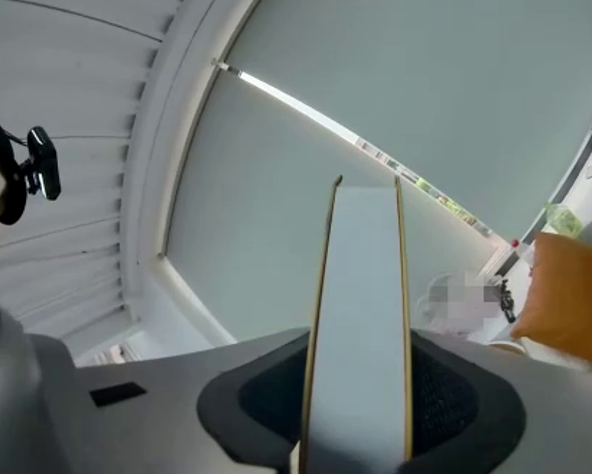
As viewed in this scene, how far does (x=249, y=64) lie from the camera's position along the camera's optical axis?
3.829 ft

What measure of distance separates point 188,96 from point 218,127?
1.048 ft

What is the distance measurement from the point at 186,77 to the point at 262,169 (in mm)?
849

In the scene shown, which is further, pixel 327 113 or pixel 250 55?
pixel 250 55

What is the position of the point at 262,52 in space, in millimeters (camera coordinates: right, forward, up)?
(-270, 1101, 1072)

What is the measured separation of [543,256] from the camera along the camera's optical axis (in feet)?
1.196

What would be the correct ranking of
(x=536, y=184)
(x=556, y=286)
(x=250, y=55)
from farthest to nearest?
(x=250, y=55)
(x=536, y=184)
(x=556, y=286)

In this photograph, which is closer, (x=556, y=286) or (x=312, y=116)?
(x=556, y=286)

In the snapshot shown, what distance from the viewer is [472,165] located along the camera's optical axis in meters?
0.699

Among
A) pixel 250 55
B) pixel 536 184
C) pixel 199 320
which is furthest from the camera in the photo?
pixel 199 320

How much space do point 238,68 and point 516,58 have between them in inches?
60.37

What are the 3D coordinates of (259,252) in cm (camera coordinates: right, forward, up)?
(-23.7, 145.8, -9.7)

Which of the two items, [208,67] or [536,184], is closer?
[536,184]

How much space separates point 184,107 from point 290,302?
4.891ft

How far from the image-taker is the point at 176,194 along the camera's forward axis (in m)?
1.825

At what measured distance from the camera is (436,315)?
844mm

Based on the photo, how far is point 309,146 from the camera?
1.101 meters

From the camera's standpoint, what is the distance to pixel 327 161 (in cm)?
107.2

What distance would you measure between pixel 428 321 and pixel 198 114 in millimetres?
1985

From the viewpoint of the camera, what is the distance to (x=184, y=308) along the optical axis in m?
1.878

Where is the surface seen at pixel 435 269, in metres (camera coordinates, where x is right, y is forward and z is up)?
(0.683, 0.943, -0.176)

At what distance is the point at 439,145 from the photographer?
75.5 cm

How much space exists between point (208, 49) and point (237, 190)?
3.105 ft
